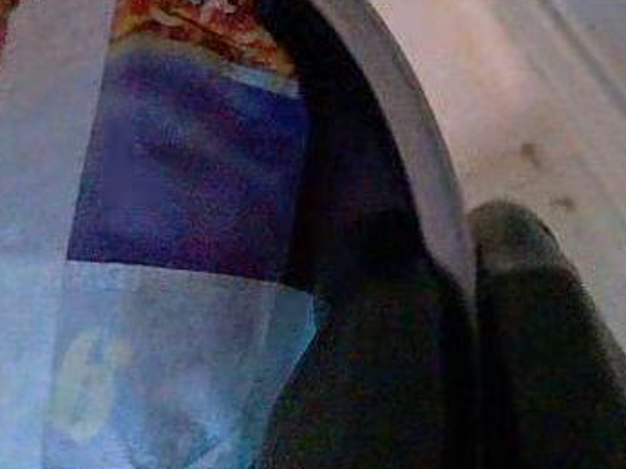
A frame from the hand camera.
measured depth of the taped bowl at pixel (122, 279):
10.2 cm
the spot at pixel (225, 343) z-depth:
10.0 cm
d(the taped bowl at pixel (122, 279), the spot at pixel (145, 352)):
1.0 cm
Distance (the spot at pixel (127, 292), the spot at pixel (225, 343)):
1.5 cm
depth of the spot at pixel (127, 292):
10.2 cm
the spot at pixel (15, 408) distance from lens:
10.3 cm
